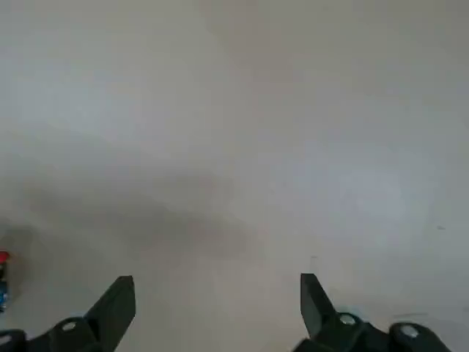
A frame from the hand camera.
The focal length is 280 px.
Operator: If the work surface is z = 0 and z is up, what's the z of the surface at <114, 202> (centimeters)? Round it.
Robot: roughly 0 cm
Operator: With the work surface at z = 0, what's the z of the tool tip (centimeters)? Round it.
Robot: roughly 20 cm
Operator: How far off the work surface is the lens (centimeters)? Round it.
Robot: roughly 35 cm
